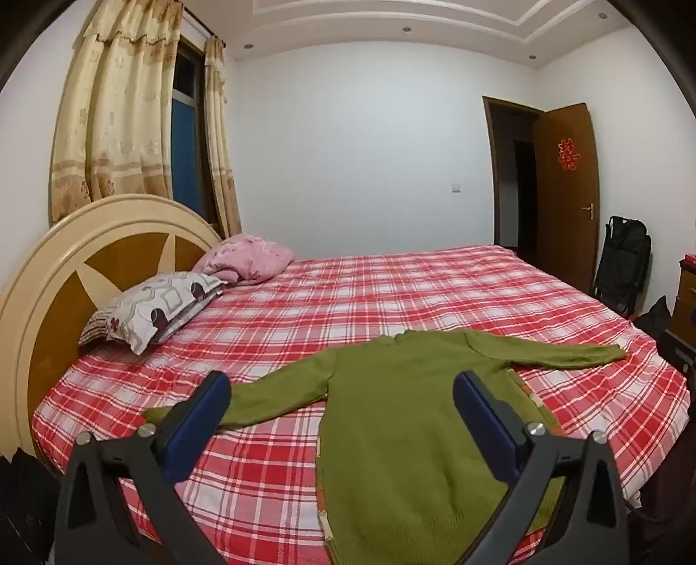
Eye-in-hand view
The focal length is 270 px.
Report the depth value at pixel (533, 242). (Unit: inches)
134.2 inches.
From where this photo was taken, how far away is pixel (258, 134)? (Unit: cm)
202.2 centimeters.
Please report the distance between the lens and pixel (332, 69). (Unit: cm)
183.7 centimeters.
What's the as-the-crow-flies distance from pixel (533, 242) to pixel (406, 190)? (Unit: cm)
278.6 centimeters.
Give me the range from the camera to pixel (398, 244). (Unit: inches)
94.5 inches.
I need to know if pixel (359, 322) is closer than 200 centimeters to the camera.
Yep.
